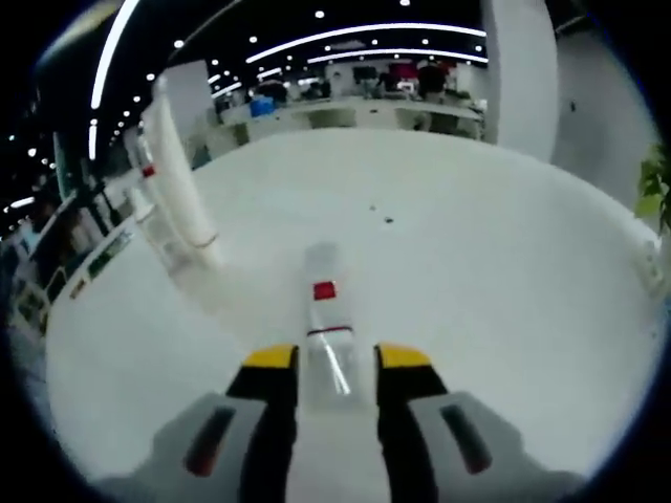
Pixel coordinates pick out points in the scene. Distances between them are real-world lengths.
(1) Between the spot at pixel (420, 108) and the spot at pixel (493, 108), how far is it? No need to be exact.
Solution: 0.9 m
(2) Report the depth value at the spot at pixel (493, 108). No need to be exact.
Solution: 1.5 m
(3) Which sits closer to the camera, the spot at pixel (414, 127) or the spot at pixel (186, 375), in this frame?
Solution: the spot at pixel (186, 375)
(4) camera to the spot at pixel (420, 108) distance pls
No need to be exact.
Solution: 1.6 m
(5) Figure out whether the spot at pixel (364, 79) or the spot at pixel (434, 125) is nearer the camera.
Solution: the spot at pixel (434, 125)
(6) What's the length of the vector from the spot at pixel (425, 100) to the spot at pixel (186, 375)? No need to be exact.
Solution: 3.3 m
